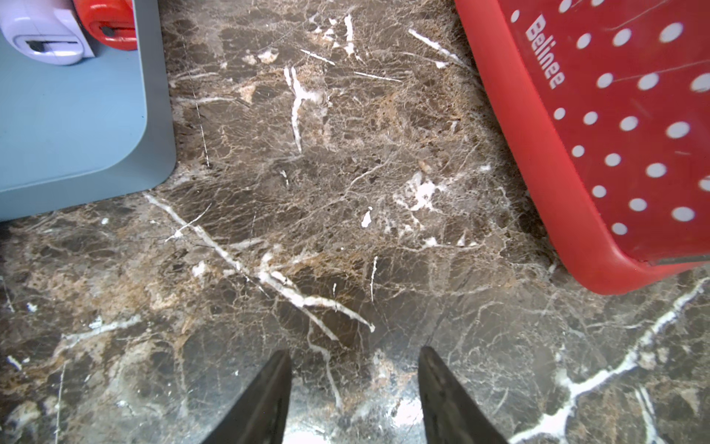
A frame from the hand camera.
Q: Is the blue-grey storage box at <87, 141> right of the gripper or left of it?
Options: right | left
A: left
Q: Up or down, and how much, to bring the fingers in line with the blue-grey storage box at <87, 141> in the wrist camera picture?
Options: up: 6 cm | down: 6 cm
A: up: 6 cm
Q: How much reach is still needed along the approach axis to get level with the blue-grey storage box at <87, 141>?
Options: 11 cm | 2 cm | 6 cm | 3 cm
A: 11 cm
